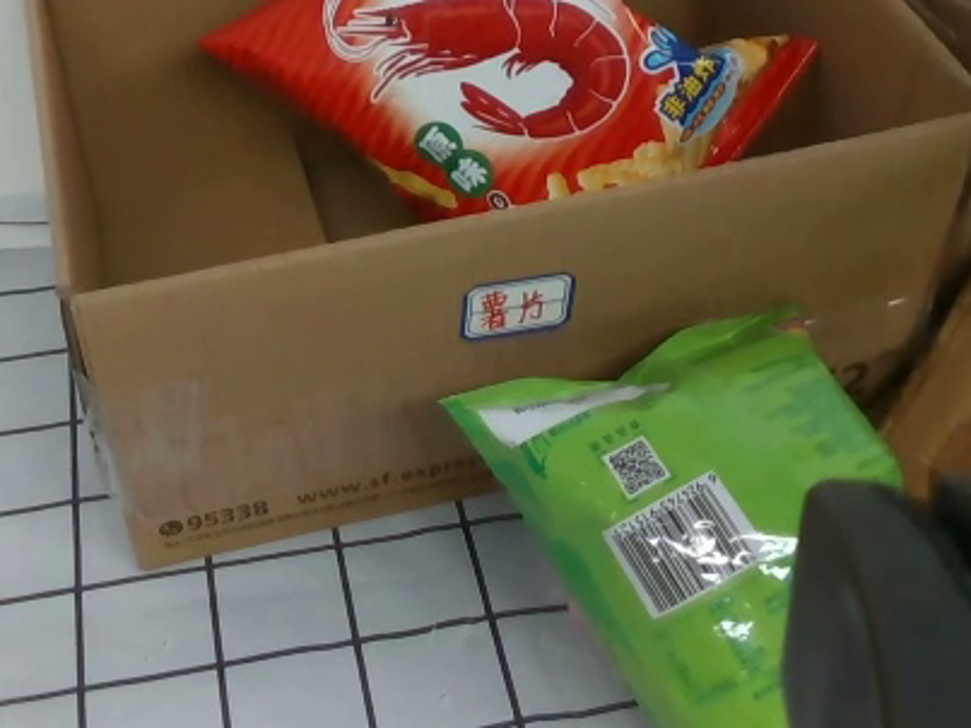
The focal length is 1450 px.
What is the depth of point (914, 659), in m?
0.084
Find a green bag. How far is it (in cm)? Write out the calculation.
Pixel: (658, 514)
Opposite edges: (583, 611), (867, 424)
Size in the image = √((867 - 583)² + (611 - 424)²) = 340 px
True size ≈ 10.3 cm
Depth = focal length × true size / size in the image = 1450 × 10.3 / 340 = 43.9 cm
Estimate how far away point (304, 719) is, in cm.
49.9
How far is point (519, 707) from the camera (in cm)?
49.7
